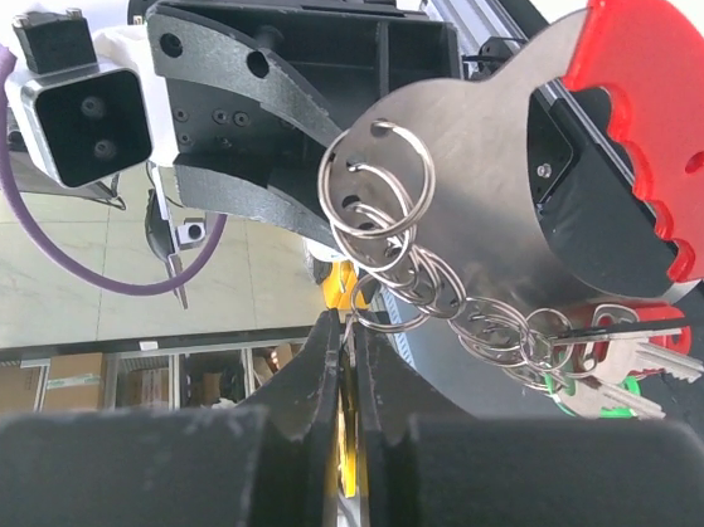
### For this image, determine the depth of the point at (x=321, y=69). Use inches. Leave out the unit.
6.5

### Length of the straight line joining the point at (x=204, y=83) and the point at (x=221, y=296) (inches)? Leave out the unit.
106.5

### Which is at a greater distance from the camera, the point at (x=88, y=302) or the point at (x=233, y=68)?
point at (x=88, y=302)

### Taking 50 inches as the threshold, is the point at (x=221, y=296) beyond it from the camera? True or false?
True

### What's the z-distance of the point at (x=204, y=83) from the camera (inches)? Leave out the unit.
6.3

